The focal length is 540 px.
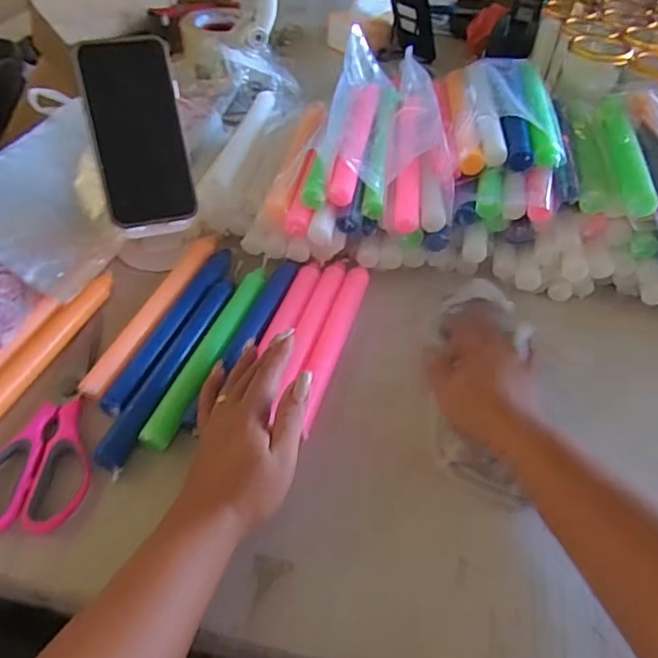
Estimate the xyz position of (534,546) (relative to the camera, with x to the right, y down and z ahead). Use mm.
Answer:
(141, 149, 374)

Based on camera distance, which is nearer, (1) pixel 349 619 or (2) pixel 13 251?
(1) pixel 349 619

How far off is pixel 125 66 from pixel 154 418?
0.316 meters

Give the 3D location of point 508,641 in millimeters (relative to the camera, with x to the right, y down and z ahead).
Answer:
(115, 199, 347)

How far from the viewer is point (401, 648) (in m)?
0.350

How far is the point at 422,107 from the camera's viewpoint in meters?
0.573

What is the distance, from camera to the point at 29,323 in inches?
18.55

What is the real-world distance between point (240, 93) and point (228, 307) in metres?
0.402

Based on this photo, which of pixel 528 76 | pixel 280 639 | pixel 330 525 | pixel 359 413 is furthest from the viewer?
pixel 528 76

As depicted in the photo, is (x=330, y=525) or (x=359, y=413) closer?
(x=330, y=525)

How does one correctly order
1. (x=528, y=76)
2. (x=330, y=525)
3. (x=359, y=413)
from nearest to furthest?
(x=330, y=525), (x=359, y=413), (x=528, y=76)

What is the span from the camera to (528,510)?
385 millimetres

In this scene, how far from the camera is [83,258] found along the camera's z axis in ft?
1.647

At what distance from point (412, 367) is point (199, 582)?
23.3 cm

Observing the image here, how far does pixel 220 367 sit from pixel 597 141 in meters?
0.450

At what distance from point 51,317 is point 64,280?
0.036m

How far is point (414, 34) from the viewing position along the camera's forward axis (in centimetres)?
91.5

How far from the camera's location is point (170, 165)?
1.674ft

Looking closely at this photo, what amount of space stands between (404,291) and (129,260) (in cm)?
28.2

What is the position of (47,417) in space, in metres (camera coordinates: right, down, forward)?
(-0.222, 0.070, 0.428)

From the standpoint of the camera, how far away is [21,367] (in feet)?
1.490

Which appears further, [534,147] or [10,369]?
[534,147]

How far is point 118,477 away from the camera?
40.4cm
